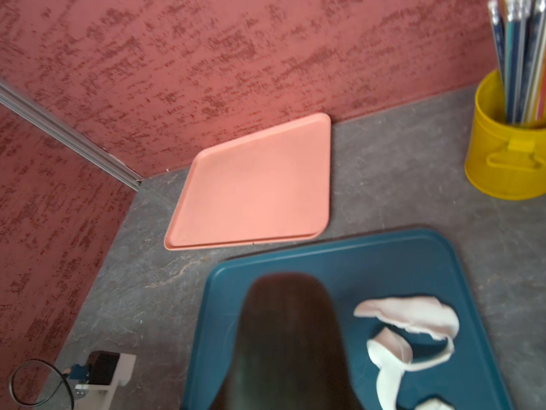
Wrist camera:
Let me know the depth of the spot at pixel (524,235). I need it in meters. The depth is 0.26 meters.
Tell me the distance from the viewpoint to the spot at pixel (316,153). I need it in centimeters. Close to 47 centimeters.
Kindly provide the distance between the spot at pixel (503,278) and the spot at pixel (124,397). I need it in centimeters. Just about 57 centimeters.
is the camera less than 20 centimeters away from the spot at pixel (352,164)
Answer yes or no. No.
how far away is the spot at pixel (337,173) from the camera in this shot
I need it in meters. 0.43 meters from the camera.
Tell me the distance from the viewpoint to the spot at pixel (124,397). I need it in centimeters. Maybe 43 centimeters.
